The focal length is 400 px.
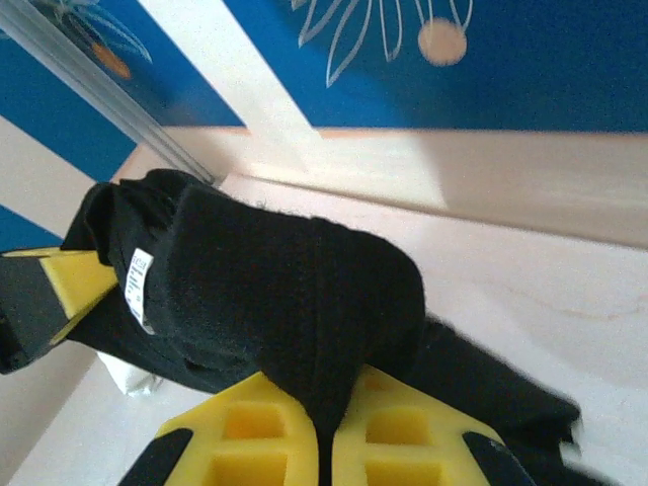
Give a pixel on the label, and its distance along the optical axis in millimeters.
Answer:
[139, 289], 141 millimeters

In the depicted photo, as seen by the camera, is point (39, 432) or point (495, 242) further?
point (39, 432)

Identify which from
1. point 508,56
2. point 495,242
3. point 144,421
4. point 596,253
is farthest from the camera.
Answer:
point 144,421

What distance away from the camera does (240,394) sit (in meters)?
0.07

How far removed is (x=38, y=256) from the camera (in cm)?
21.0

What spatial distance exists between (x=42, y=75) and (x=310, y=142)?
0.44m

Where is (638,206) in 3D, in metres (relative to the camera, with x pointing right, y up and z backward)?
(0.252, 0.030, -0.314)

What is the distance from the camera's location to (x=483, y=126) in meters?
0.33

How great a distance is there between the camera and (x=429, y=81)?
0.31m

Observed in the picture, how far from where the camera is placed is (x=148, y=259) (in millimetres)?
144

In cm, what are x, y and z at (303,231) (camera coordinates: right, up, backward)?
(-0.3, 0.2, -7.2)

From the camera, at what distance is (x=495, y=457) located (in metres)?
0.06

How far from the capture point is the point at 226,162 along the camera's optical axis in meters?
0.71

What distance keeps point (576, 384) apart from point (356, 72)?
315 mm

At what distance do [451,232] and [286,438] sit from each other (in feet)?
1.36

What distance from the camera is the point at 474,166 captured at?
1.229 feet

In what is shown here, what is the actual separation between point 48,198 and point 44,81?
0.583 ft

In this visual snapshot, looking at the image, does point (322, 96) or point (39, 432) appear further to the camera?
point (39, 432)

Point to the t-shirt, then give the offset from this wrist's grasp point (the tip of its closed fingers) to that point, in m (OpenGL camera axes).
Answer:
(284, 294), offset (-0.008, 0.025, 0.026)
